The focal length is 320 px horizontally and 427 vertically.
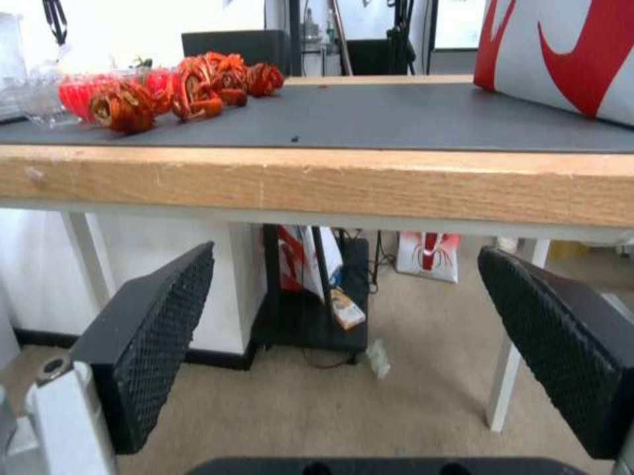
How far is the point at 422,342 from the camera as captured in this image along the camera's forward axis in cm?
124.4

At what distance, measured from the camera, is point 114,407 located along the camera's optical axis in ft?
0.23

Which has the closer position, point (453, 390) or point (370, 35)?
point (453, 390)

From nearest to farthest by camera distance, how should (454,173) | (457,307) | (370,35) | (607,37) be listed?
(454,173)
(607,37)
(457,307)
(370,35)

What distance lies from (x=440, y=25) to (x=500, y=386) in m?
2.09

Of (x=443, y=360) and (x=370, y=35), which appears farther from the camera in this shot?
(x=370, y=35)

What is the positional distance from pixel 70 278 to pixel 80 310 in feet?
0.33

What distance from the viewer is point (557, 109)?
11.63 inches

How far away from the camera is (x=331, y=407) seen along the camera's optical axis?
1.03 meters

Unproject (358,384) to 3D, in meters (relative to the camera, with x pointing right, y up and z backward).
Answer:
(0.142, -0.365, -1.096)

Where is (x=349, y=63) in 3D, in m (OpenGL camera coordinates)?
(0.266, 1.084, -2.573)

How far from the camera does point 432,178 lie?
0.566ft

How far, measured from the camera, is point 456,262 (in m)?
1.55

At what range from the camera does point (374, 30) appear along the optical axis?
2.61 m

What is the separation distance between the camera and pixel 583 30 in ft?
0.82

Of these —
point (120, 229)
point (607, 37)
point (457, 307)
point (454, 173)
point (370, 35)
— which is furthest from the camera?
point (370, 35)

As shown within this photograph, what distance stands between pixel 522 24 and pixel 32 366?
1.57m

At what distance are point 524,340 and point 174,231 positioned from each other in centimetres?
105.1

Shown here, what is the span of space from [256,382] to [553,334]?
110.8cm

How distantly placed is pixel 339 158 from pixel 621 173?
5.58 inches

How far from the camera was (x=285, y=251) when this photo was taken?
4.249 ft

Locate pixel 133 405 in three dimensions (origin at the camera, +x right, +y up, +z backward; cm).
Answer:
(-4.1, -2.8, -7.2)
